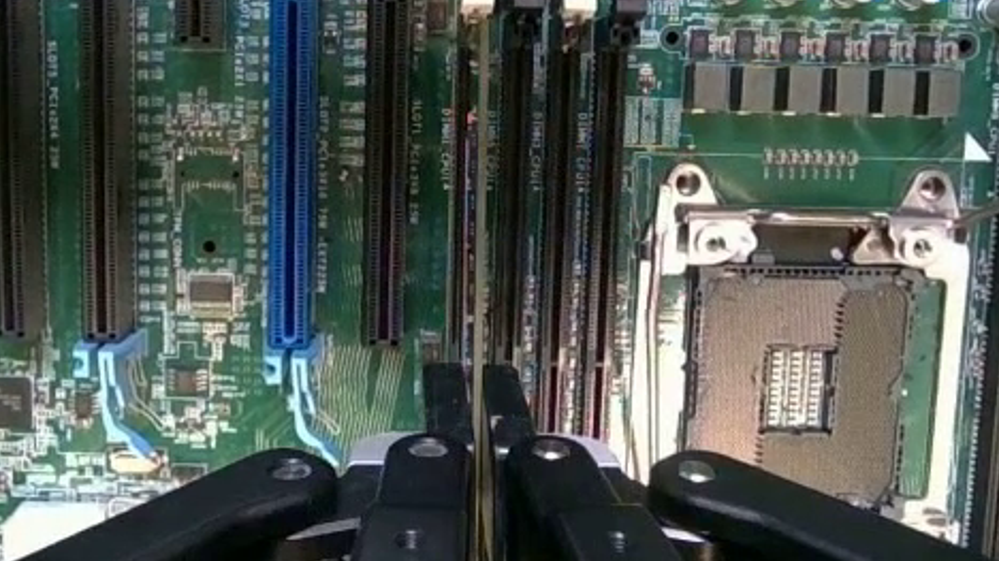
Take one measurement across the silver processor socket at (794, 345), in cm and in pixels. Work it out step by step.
Physical size ~ 7.6 cm
Edges: (635, 337), (962, 354)
Apparent size = sqrt((962 - 635)**2 + (354 - 337)**2) = 327 px
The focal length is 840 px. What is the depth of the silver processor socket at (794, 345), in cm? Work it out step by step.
Depth = focal length * physical size / apparent size = 840 * 7.6 / 327 = 19.5 cm
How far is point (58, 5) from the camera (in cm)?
18.5
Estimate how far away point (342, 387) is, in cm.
19.3
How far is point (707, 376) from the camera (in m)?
0.191
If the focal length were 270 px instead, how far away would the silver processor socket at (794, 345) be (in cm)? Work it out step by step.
Depth = focal length * physical size / apparent size = 270 * 7.6 / 327 = 6.3 cm
